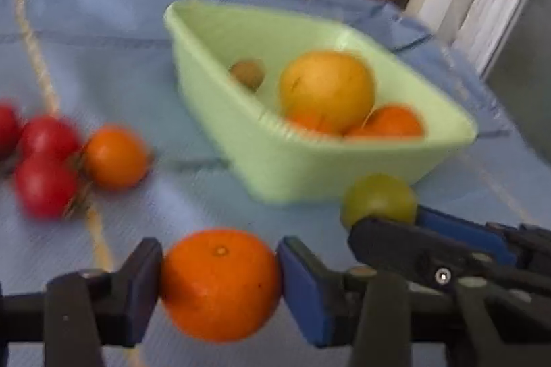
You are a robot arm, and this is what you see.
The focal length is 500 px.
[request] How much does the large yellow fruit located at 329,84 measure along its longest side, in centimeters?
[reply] 6.0 cm
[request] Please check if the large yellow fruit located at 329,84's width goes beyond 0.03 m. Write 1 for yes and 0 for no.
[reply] 1
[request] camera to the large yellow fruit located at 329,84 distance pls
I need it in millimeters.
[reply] 293 mm
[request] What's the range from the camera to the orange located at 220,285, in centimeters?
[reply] 13.0 cm
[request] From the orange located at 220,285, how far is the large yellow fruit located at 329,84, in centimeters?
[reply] 18.7 cm
